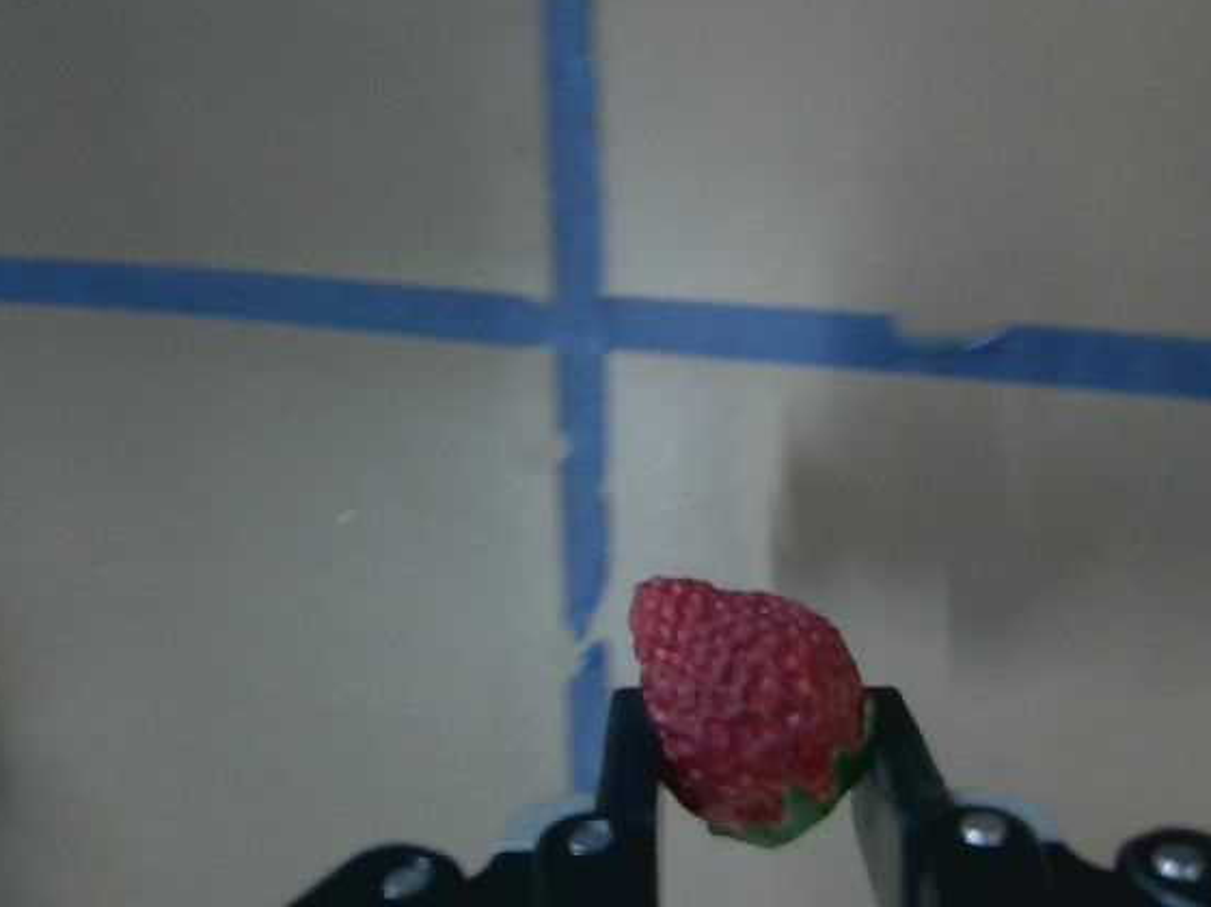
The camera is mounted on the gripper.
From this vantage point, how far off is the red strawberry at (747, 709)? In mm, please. 130 mm or so.
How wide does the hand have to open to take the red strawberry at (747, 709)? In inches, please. Just about 1.1 in.
